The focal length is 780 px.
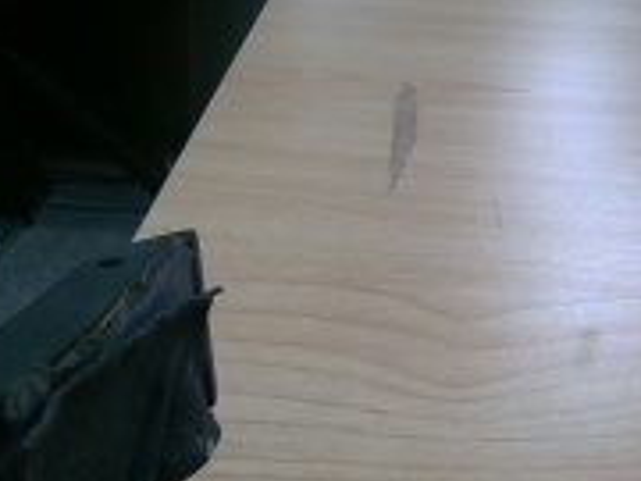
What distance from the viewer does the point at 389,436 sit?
6.58 inches

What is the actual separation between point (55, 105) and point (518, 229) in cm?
117.2

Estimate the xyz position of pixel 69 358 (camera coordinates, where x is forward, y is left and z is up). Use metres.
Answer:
(0.072, 0.021, -0.010)

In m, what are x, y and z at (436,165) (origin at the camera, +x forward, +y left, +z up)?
(0.270, -0.041, 0.026)

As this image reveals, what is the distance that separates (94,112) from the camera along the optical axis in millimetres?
1356

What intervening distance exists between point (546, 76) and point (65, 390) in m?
0.31

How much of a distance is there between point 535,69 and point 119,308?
1.003ft

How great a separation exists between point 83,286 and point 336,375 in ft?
0.35

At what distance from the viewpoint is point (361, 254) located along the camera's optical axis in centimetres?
22.5

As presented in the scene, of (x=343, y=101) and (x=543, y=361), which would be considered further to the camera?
(x=343, y=101)

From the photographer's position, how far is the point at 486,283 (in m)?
0.21

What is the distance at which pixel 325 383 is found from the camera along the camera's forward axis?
0.18 m

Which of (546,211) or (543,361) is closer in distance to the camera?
(543,361)

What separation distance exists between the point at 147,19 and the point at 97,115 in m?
0.19

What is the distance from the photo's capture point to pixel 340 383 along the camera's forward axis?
18.2cm

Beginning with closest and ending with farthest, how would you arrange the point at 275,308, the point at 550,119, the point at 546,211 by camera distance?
the point at 275,308 → the point at 546,211 → the point at 550,119

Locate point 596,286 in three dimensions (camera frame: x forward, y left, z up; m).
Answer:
(0.210, -0.078, -0.013)

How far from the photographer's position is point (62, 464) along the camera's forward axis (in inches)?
2.74

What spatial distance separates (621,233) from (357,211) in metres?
0.08

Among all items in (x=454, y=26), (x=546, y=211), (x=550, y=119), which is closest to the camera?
(x=546, y=211)

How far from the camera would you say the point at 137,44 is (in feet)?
4.26

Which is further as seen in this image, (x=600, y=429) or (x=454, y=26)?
(x=454, y=26)

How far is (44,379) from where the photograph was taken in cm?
6.9
